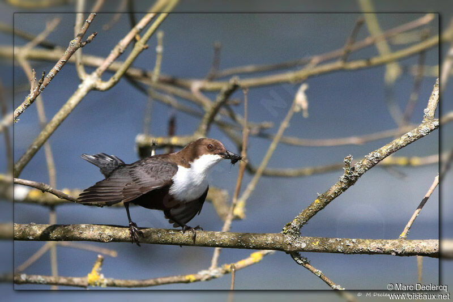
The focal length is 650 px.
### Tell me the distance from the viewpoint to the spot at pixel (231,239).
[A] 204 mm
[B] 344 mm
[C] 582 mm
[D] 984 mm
C

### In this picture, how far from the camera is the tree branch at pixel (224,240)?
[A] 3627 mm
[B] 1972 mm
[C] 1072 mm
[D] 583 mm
D

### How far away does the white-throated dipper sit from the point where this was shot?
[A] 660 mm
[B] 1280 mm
A

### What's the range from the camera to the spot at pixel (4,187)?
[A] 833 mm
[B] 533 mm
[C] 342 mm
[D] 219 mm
B

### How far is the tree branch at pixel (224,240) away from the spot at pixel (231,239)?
6 mm

